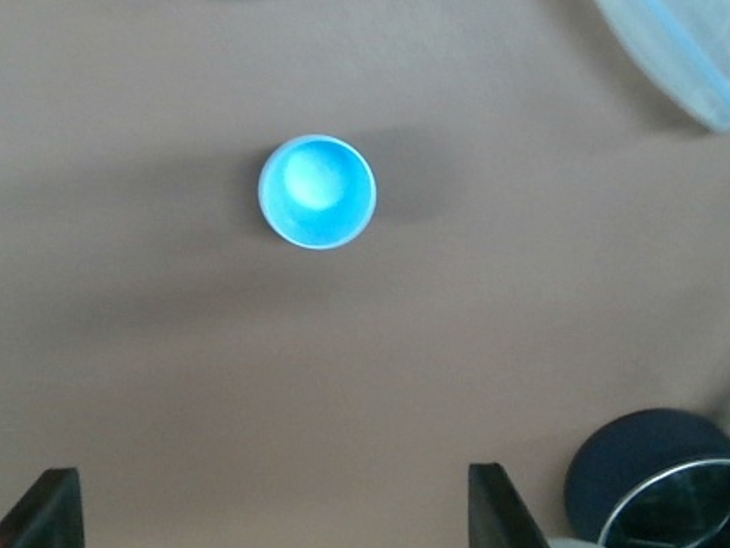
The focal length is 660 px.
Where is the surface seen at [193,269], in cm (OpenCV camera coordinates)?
(-14.4, -0.4, 54.4)

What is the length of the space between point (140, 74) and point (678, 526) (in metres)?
0.560

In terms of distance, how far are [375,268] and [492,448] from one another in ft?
0.646

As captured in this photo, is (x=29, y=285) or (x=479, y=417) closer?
(x=29, y=285)

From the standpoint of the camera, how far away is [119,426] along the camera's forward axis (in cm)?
57.6

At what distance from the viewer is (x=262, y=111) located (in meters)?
0.512

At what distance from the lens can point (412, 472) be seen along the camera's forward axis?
1.982 feet

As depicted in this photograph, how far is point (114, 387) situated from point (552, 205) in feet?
1.320

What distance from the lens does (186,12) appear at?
485 millimetres

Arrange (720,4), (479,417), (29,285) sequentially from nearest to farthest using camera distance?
1. (720,4)
2. (29,285)
3. (479,417)

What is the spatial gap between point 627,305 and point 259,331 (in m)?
0.312

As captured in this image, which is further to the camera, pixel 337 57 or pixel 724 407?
pixel 724 407

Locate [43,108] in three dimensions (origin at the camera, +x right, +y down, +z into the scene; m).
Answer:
(-0.253, -0.130, 0.494)

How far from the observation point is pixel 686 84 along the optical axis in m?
0.490

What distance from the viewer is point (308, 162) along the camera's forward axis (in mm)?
503

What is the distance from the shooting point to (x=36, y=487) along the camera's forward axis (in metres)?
0.135

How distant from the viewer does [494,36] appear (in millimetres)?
506

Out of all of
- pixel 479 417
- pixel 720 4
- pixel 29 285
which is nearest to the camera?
pixel 720 4

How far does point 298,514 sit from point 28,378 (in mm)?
270

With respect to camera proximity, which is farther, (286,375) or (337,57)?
(286,375)

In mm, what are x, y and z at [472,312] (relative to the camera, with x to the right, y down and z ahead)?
(89, 32, 566)

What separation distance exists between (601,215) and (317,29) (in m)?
0.275

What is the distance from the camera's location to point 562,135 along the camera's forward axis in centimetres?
53.1
